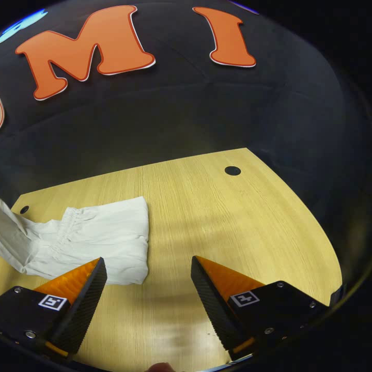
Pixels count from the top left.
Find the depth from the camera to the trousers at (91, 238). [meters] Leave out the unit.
0.322

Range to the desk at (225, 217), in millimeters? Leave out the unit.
395

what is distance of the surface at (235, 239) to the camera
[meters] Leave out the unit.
0.340

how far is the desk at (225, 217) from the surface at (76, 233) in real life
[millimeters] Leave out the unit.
375

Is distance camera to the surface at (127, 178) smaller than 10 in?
no

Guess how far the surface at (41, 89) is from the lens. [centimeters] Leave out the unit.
24.2

